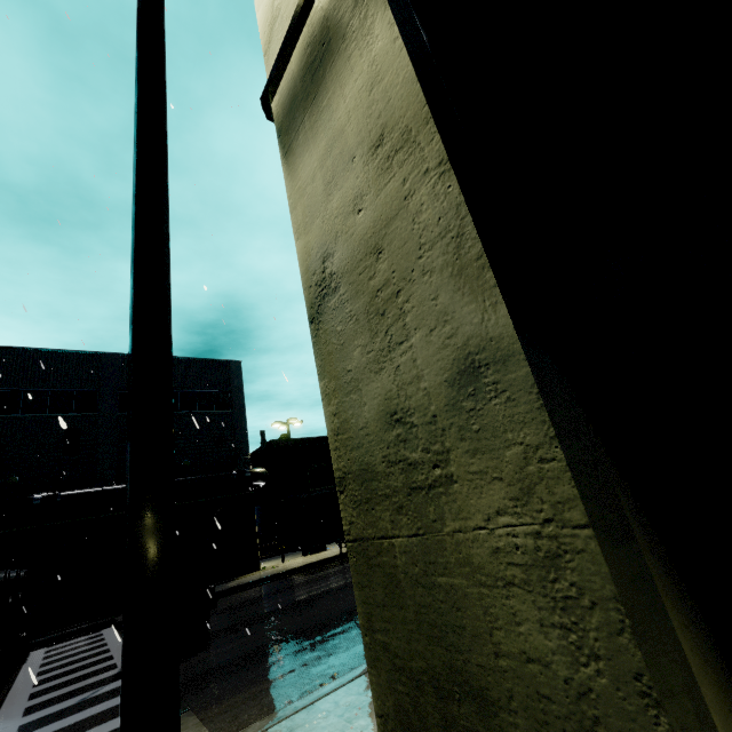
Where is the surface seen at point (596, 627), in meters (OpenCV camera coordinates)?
(0.44, 0.50, 0.70)

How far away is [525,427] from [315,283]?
1.14m

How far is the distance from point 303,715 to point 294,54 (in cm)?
733

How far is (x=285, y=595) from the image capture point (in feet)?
50.3

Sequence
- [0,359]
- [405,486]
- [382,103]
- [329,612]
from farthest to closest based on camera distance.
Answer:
[0,359] > [329,612] > [382,103] > [405,486]

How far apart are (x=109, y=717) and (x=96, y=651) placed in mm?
7829

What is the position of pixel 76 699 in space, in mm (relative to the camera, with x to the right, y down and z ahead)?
(-6783, 7800, 8562)

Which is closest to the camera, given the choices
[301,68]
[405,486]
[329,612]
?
[405,486]

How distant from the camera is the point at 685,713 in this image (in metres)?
0.61

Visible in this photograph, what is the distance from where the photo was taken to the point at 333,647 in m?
8.21

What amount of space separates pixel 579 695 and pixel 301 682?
8243 mm

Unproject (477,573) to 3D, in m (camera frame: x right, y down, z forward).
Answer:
(0.28, 0.52, 0.92)

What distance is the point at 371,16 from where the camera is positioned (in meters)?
1.42

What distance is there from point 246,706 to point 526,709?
26.3 ft

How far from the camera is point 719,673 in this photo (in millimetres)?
679

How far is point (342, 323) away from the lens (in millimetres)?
1465

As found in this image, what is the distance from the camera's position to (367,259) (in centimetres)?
135

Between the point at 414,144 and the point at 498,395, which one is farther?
the point at 414,144

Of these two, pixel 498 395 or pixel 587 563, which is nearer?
pixel 587 563

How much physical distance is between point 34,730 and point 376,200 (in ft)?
39.3

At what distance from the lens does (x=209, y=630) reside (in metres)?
12.2

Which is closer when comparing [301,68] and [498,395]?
[498,395]

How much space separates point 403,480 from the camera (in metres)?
1.14
